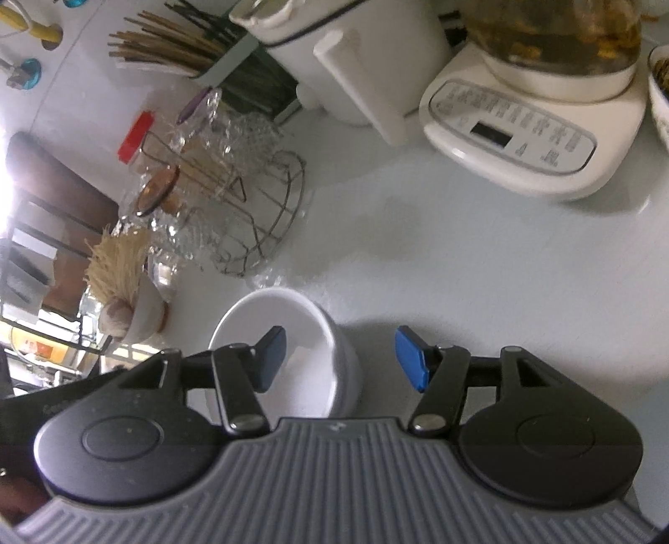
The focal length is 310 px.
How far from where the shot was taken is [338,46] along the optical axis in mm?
164

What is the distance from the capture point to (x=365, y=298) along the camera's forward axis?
0.235m

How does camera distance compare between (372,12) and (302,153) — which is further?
(302,153)

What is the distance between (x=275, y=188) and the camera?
34.0 cm

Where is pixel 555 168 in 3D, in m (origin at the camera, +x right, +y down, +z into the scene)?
(0.132, -0.054, 0.150)

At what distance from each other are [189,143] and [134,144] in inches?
7.62

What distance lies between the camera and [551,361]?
0.145m

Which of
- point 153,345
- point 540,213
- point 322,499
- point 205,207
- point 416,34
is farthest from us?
point 153,345

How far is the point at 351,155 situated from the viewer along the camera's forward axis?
0.301m

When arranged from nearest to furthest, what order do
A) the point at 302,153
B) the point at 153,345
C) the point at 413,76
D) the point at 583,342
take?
the point at 583,342
the point at 413,76
the point at 302,153
the point at 153,345

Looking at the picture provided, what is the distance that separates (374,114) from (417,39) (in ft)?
0.288

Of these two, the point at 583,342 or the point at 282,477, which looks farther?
the point at 583,342

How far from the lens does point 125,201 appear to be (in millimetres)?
281

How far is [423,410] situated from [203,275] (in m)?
0.371

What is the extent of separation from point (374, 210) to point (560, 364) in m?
0.187

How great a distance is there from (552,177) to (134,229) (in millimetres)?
472

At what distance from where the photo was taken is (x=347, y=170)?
0.296 meters

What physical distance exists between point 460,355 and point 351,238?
184 millimetres

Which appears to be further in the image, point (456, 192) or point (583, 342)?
point (456, 192)

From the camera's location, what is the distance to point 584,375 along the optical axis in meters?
0.130

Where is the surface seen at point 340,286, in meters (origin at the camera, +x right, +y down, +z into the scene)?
(0.001, 0.024, 0.251)

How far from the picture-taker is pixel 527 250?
6.99 inches

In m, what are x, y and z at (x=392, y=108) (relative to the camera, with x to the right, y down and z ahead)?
(0.041, -0.114, 0.217)
